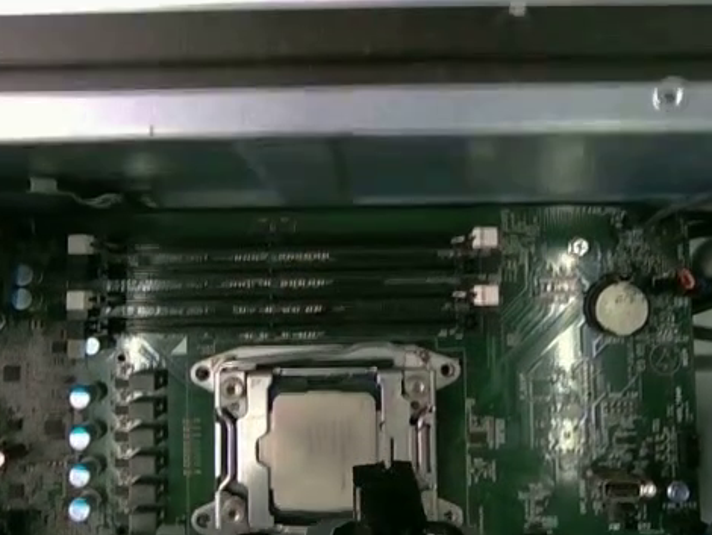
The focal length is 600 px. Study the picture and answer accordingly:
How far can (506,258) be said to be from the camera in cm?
23.4

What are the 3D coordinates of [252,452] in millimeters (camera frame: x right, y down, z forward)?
(-39, 69, 225)

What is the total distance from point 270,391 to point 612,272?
13.9 cm

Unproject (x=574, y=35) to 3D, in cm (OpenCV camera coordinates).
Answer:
(3.1, -3.3, 8.4)

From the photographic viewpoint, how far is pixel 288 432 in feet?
0.73

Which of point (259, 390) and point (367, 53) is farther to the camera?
point (259, 390)

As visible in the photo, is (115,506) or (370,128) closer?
(370,128)

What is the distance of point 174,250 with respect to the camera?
231mm

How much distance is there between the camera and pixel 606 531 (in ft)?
0.76

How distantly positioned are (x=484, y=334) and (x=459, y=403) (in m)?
0.03

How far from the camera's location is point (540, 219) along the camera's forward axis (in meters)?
0.23

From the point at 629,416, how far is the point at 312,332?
12.6cm

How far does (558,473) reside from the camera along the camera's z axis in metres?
0.23

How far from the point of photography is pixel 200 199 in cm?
22.1

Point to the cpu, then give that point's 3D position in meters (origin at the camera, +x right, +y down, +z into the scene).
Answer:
(315, 449), at (-0.015, 0.067, 0.223)

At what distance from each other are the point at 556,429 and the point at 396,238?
9.6 cm

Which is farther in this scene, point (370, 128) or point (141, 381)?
point (141, 381)

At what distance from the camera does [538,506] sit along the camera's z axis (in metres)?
0.23
